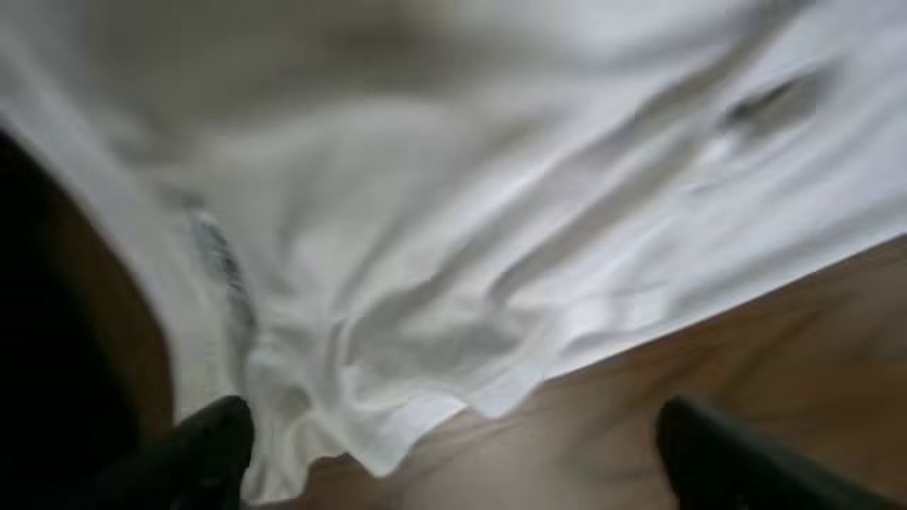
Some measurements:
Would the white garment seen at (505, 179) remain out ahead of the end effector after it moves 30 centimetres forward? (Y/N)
N.
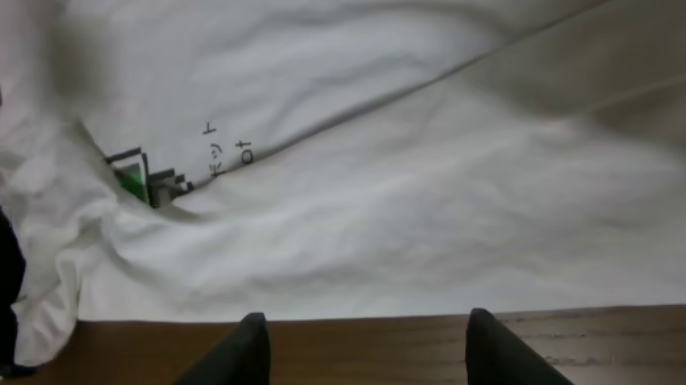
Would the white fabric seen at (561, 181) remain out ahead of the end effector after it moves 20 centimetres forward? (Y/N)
N.
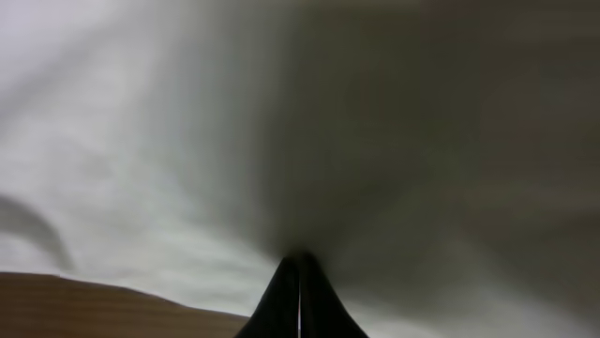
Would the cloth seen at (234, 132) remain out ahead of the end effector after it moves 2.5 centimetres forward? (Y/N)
N.
